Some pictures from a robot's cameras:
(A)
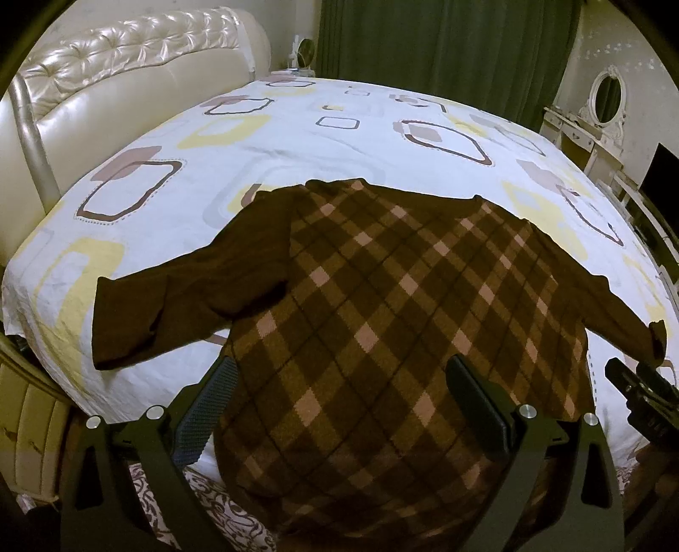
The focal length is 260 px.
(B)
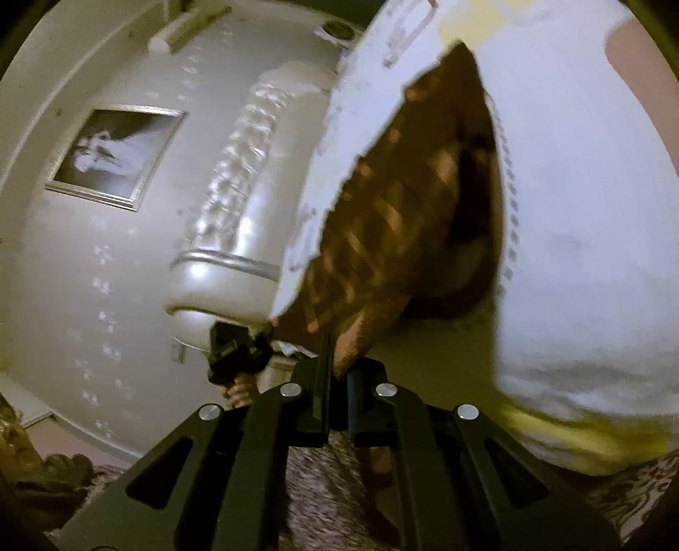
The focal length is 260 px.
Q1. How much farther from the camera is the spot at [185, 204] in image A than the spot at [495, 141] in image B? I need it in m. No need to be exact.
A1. 0.16 meters

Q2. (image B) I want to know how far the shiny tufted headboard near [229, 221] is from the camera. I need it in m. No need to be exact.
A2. 1.19 meters

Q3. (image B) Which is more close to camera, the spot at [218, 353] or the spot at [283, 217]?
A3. the spot at [218, 353]

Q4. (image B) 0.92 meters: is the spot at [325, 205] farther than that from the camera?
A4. no

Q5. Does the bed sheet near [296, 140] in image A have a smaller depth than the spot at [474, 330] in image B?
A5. no

